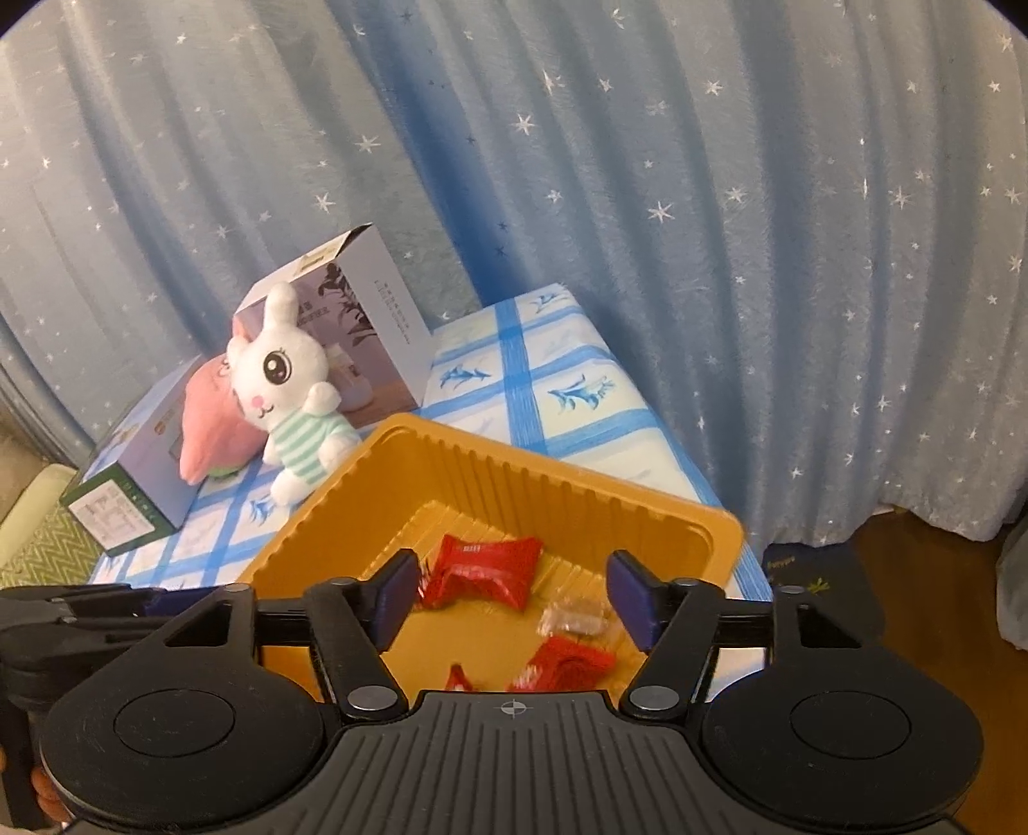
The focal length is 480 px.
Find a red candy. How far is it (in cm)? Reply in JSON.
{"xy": [498, 572], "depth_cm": 27.9}
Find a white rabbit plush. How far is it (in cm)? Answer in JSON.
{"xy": [283, 390], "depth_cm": 39.3}
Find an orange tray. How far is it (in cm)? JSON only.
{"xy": [419, 480], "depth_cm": 37.2}
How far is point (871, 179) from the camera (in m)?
0.432
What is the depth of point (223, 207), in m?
0.599
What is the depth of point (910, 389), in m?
0.636
